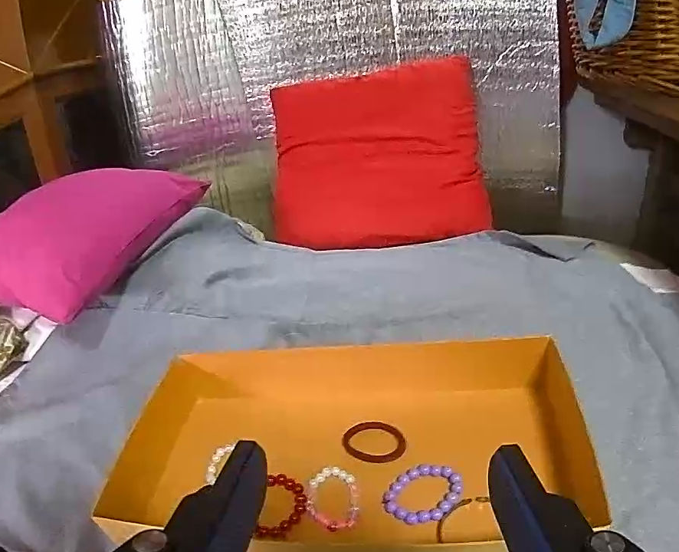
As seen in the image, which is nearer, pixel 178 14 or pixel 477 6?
pixel 477 6

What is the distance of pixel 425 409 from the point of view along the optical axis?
0.412 metres

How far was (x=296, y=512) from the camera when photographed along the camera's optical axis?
13.01 inches

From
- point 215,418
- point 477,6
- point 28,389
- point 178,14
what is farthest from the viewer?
point 178,14

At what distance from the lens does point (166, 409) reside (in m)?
0.417

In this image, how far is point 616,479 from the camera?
30.4 centimetres

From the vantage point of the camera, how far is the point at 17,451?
1.423 feet

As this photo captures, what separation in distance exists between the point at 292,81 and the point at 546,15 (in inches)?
21.37

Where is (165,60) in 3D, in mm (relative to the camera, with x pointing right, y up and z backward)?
(-397, 495, -944)

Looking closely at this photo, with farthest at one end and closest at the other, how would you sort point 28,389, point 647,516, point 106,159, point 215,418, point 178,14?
point 106,159 → point 178,14 → point 28,389 → point 215,418 → point 647,516

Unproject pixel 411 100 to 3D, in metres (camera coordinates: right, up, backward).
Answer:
(0.135, 0.342, -0.864)

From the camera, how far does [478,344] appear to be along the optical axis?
0.396 meters

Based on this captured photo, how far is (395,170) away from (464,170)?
127 millimetres

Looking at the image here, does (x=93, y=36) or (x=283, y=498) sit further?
(x=93, y=36)

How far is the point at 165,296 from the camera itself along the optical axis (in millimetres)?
652

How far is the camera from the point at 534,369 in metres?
0.401

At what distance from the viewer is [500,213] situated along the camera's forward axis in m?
1.030

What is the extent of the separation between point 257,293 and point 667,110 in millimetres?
643

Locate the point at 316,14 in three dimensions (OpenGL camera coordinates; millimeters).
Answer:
(-56, 543, -868)

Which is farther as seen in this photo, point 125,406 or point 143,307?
point 143,307

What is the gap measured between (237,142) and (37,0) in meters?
0.613

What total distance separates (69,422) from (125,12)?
2.959ft

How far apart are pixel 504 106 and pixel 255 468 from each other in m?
0.964
